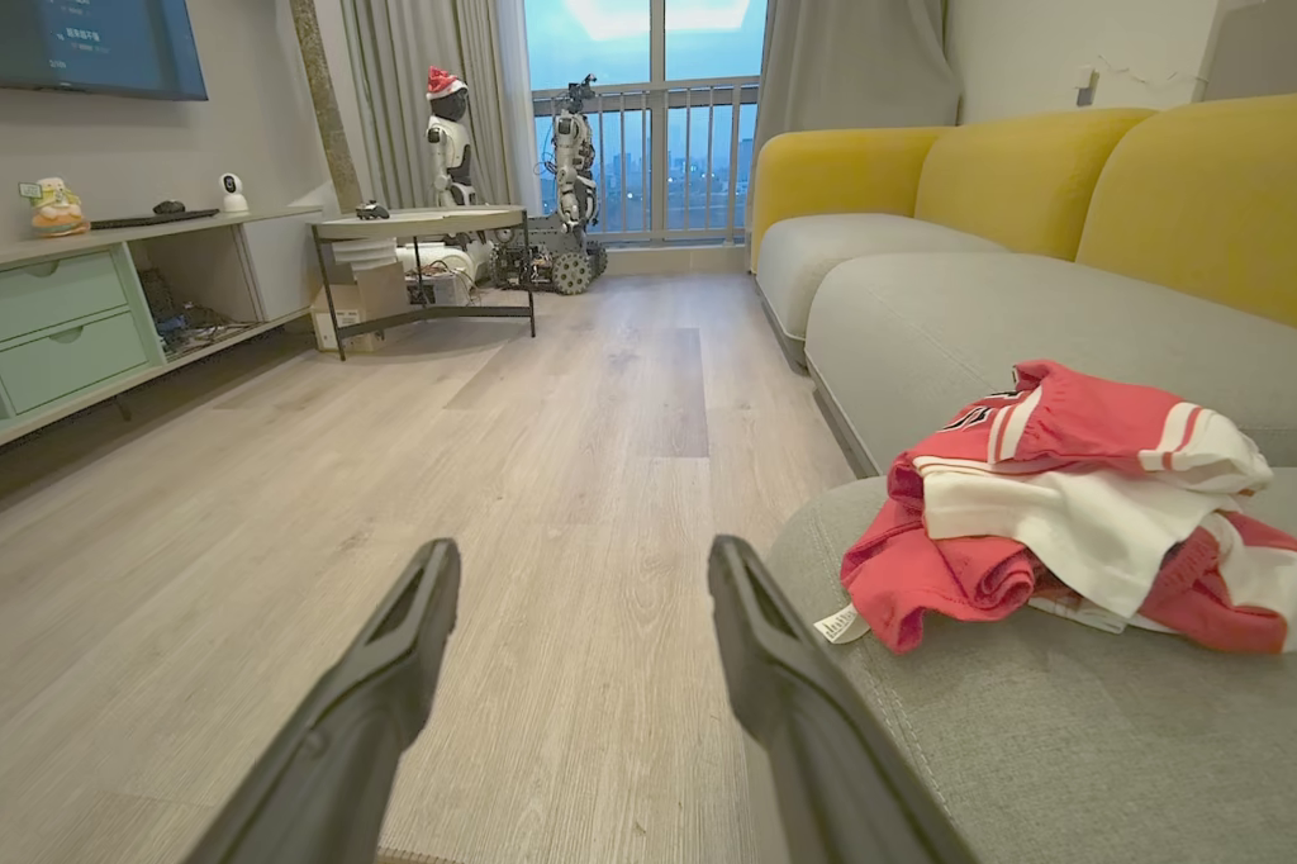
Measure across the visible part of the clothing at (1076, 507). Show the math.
Actual size ≈ 14.4 cm
Opposite edges: (1076, 371), (1076, 615)
Apparent size = 615 − 371 = 244 px
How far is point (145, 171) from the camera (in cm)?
215.4
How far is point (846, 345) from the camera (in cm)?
131.7
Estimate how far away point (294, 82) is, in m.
2.96
